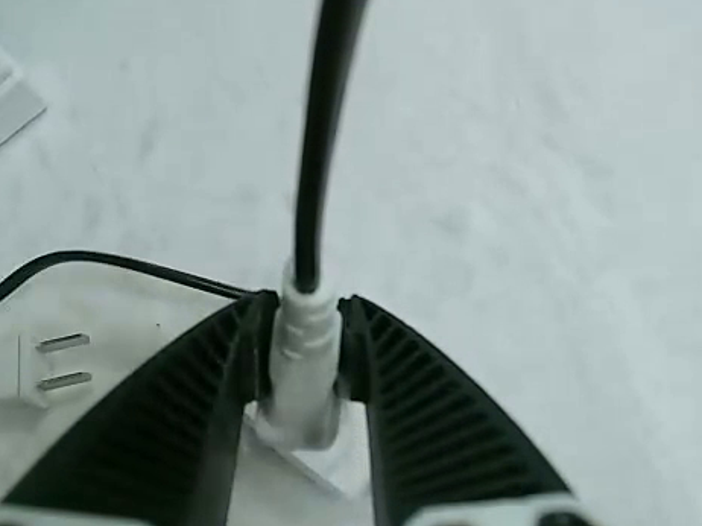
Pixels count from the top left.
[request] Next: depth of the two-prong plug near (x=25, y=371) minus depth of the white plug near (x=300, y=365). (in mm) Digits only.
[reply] 89
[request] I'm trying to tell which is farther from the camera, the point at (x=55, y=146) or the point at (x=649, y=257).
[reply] point at (x=55, y=146)
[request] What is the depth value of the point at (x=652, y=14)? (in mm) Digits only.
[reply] 236
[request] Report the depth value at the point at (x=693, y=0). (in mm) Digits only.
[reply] 236
